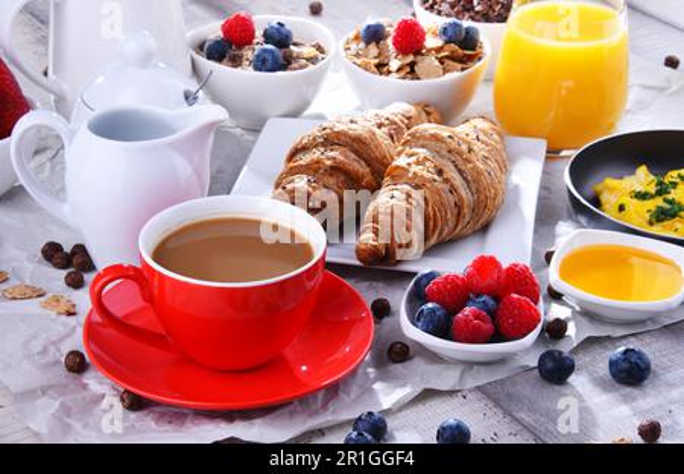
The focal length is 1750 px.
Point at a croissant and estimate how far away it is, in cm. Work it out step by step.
Location: (347, 155)
Edge pixels: (274, 196), (430, 107)
Span in the image = √((430 − 274)² + (196 − 107)²) = 180 px
True span ≈ 11.9 cm
Depth = focal length × true span / span in the image = 1750 × 11.9 / 180 = 115.7 cm
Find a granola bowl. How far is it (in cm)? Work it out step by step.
Location: (418, 88)
Edge pixels: (351, 84), (478, 87)
Span in the image = √((478 − 351)² + (87 − 84)²) = 127 px
True span ≈ 9.0 cm
Depth = focal length × true span / span in the image = 1750 × 9.0 / 127 = 124.0 cm
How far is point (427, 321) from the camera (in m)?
1.011
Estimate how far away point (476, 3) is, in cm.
133.4
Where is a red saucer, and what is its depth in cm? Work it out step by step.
Location: (233, 391)
Edge pixels: (93, 363), (370, 345)
Span in the image = √((370 − 93)² + (363 − 345)²) = 278 px
True span ≈ 15.7 cm
Depth = focal length × true span / span in the image = 1750 × 15.7 / 278 = 98.8 cm
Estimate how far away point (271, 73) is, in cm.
124.2
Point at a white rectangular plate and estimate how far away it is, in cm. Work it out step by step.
Location: (441, 255)
Edge pixels: (243, 170), (532, 222)
Span in the image = √((532 − 243)² + (222 − 170)²) = 294 px
True span ≈ 19.6 cm
Depth = focal length × true span / span in the image = 1750 × 19.6 / 294 = 116.7 cm
